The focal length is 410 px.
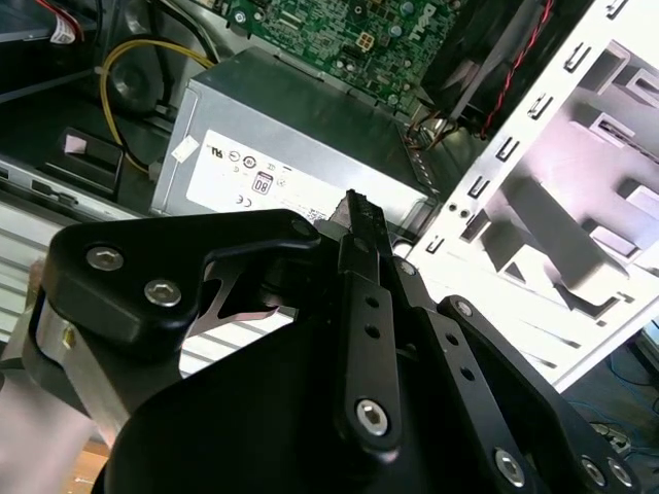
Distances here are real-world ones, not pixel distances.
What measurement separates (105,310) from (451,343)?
0.074 meters

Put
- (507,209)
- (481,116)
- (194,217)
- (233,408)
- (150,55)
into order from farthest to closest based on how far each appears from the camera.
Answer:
1. (507,209)
2. (150,55)
3. (481,116)
4. (194,217)
5. (233,408)

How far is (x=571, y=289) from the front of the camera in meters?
0.264

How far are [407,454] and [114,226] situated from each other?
0.072 metres

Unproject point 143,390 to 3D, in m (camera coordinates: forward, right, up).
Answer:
(0.067, -0.031, -0.024)

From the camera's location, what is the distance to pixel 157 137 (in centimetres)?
34.0

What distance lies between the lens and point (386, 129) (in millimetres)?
293

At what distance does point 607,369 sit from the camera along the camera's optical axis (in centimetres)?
163.6

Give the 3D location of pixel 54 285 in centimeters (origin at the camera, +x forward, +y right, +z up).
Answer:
(7.2, -4.9, -0.7)

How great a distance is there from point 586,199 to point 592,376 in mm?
1642

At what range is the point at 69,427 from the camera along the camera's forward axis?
386 mm

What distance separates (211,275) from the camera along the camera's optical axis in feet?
0.308

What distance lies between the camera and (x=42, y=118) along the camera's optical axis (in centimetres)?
27.1

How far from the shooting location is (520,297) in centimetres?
44.8

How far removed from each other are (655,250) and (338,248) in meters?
0.437

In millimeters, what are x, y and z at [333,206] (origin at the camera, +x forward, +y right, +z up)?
(221, 3, 20)

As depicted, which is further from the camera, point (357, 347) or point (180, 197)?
point (180, 197)

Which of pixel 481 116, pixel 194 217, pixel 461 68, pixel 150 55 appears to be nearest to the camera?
pixel 194 217

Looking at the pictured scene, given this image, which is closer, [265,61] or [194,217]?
[194,217]

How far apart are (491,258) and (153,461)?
38.5 cm

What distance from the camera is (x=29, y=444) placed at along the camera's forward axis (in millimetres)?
370

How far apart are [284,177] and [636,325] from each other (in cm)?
47.1

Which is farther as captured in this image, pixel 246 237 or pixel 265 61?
pixel 265 61
